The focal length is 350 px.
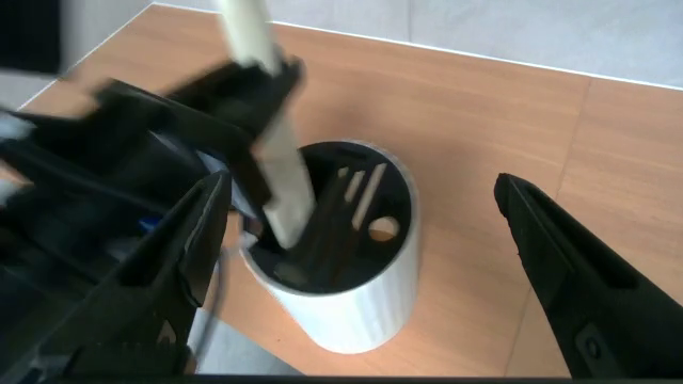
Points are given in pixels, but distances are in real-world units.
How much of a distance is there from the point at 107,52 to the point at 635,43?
1147 mm

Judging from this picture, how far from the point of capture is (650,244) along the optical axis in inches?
16.86

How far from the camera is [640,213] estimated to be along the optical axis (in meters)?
0.45

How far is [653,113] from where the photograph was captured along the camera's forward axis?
20.23 inches

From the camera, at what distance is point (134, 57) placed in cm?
95.5

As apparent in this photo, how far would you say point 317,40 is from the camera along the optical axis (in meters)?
0.78

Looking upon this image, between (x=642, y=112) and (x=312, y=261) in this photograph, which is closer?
(x=312, y=261)

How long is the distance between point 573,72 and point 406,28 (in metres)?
0.30

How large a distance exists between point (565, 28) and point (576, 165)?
209mm

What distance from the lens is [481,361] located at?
389 mm

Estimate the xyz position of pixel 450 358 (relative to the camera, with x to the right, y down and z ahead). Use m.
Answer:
(0.126, 0.192, 0.396)

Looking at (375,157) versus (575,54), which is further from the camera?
(575,54)

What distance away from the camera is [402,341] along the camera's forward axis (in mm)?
418

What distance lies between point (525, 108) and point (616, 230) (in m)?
0.23

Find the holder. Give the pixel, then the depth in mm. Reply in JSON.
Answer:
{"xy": [352, 319], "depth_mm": 313}

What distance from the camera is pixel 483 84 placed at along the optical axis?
615 millimetres

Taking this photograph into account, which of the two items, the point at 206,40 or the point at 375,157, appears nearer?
the point at 375,157

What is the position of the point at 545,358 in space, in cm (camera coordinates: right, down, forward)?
(22.5, 18.4, 38.0)
